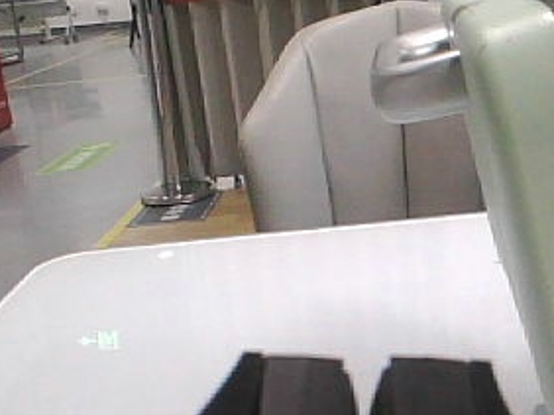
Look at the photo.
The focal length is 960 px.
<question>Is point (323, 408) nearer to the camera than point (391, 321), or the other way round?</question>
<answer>point (323, 408)</answer>
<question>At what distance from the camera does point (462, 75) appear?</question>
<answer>approximately 354 millimetres</answer>
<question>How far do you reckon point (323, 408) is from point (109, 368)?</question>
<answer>approximately 608 millimetres</answer>
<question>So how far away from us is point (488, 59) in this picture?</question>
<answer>approximately 313 millimetres</answer>
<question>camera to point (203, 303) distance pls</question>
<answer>approximately 794 millimetres</answer>
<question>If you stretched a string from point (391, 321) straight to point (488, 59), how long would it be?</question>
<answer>approximately 414 millimetres</answer>
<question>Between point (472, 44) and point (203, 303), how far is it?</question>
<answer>approximately 503 millimetres</answer>
